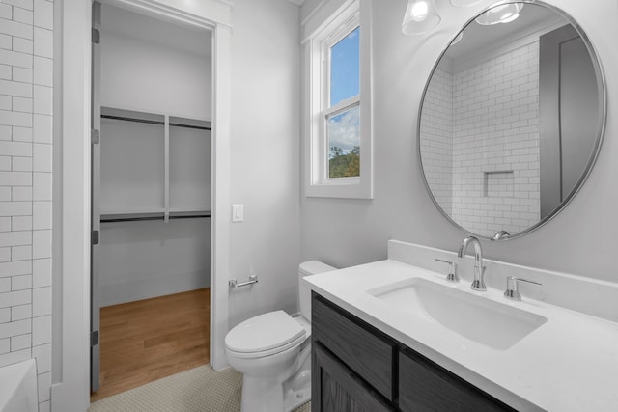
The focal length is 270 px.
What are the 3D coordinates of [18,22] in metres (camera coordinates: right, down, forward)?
(-1.33, -0.84, 1.24)

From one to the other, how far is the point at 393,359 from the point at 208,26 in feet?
6.72

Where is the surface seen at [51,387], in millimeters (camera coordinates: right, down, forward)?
(-1278, 902, 1344)

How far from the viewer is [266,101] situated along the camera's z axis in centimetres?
196

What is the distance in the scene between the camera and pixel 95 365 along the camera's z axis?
1.56 meters

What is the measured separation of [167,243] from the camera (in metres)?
2.98

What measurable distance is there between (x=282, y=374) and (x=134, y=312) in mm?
1935

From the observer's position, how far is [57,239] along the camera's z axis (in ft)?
4.44

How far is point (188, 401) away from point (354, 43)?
239cm

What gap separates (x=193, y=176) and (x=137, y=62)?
1224 millimetres

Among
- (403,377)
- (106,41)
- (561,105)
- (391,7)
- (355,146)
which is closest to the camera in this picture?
(403,377)

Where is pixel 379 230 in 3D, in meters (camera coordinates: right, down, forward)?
(0.38, 0.13, 1.45)

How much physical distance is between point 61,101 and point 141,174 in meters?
1.53

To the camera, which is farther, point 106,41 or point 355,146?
point 106,41

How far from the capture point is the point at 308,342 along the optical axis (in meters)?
1.52

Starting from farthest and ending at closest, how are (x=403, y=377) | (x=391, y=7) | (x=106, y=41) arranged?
(x=106, y=41) → (x=391, y=7) → (x=403, y=377)

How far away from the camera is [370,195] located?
149 cm

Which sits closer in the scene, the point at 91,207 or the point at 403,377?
the point at 403,377

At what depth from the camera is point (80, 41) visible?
1372 millimetres

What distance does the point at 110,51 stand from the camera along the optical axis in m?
2.58

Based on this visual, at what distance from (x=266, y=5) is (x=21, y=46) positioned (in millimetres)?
1416

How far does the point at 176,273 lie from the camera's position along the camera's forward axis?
9.94 ft

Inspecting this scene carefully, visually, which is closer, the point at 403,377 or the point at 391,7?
the point at 403,377
